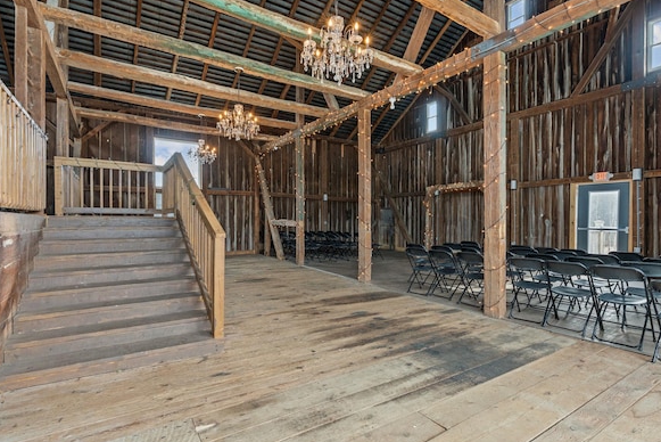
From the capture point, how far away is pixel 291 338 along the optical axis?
11.4ft

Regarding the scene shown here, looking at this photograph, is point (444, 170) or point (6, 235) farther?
point (444, 170)

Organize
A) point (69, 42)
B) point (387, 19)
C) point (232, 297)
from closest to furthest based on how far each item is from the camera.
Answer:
point (232, 297), point (69, 42), point (387, 19)

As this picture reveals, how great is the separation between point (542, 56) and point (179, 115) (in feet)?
34.6

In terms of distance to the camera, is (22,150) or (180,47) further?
(180,47)

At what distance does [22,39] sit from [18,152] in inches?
79.0

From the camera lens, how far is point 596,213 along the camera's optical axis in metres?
7.91

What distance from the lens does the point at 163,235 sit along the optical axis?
4792mm

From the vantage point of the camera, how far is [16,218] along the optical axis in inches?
118

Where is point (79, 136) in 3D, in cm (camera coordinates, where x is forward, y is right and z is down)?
(918, -670, -226)

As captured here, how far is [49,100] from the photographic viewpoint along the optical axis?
901 centimetres

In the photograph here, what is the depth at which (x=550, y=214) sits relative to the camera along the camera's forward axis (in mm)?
8709

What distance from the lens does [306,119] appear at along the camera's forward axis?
37.9 feet

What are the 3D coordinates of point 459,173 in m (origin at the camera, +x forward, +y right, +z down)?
(11.12, 4.22, -1.54)

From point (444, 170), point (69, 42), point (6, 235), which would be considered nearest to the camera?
point (6, 235)

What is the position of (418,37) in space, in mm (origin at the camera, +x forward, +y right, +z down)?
(5817, 1493, -3125)

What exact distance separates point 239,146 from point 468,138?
24.7 feet

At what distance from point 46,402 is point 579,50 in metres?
11.2

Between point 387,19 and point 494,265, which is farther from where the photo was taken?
point 387,19

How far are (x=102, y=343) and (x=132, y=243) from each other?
1.73 meters

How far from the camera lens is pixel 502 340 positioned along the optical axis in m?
3.45

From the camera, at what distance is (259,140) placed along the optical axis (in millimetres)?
11620

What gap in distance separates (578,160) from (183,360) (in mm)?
9389
